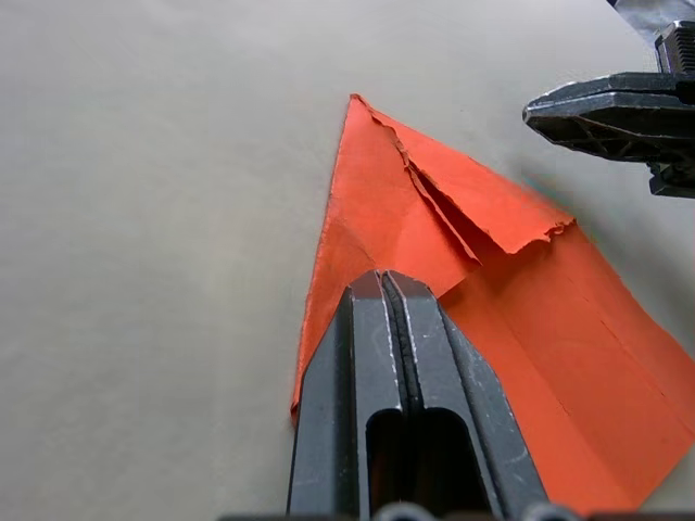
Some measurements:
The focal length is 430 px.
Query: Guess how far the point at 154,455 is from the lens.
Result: approx. 77 mm
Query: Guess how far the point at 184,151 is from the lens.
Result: approx. 114 mm
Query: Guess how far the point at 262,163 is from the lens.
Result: approx. 127 mm
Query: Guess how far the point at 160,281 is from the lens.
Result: approx. 92 mm
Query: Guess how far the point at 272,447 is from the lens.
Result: approx. 84 mm
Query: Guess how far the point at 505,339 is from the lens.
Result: approx. 122 mm
